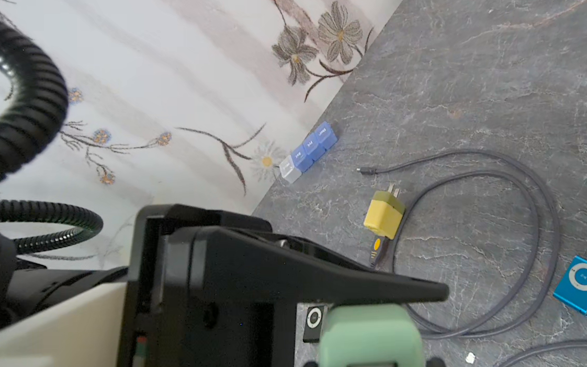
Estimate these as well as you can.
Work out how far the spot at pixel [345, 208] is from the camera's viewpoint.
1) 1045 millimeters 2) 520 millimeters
2)
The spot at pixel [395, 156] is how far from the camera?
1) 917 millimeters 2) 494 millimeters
2)
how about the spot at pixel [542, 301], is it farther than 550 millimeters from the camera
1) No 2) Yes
1)
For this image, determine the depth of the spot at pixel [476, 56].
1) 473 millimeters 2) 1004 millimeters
1)
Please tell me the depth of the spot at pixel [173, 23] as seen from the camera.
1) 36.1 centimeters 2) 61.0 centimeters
2)
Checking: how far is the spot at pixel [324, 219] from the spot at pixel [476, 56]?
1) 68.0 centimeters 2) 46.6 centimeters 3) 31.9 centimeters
3)
